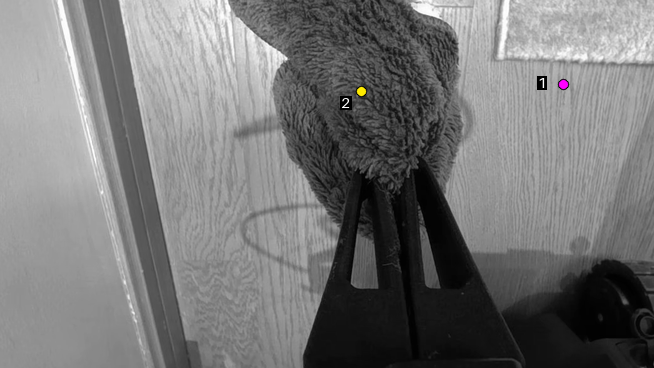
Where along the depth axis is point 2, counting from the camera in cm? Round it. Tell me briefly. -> Around 11 cm.
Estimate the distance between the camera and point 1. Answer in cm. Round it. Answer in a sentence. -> The camera is 44 cm from point 1.
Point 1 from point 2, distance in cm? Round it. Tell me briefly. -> approx 42 cm
